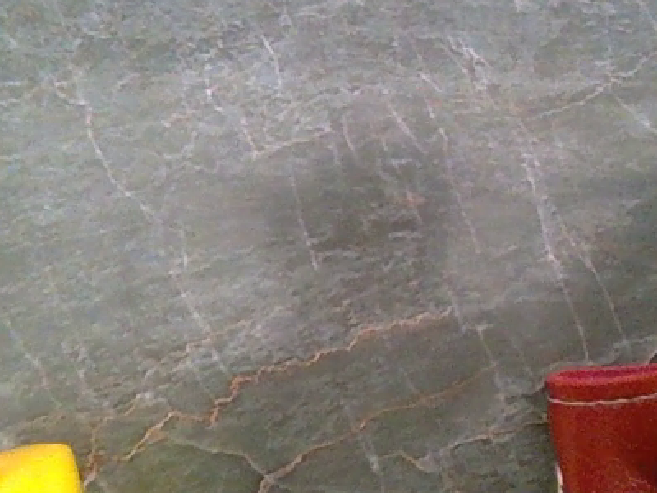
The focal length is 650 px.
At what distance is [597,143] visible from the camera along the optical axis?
10.0cm

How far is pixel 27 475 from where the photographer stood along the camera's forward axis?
86mm

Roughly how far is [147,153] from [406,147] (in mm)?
41

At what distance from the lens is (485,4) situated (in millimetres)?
100

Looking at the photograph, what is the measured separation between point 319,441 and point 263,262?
30 mm

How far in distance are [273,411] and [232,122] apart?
0.151 ft

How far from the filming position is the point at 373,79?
101mm

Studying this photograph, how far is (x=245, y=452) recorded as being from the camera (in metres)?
0.10

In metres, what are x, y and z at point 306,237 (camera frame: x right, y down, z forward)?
(-0.003, -0.001, 0.103)

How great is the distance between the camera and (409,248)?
0.335ft

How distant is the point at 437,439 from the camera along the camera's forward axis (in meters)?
0.10

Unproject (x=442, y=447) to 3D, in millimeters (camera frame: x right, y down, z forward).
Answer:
(18, 32, 103)

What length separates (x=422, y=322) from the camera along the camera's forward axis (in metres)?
0.10

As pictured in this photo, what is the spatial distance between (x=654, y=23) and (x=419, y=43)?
38 millimetres

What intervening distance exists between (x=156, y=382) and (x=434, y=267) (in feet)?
0.15

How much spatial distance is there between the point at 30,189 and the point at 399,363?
0.211 ft

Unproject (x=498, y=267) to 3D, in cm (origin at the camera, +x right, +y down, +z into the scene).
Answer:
(2.7, 0.3, 10.2)

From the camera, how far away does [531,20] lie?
0.10 m
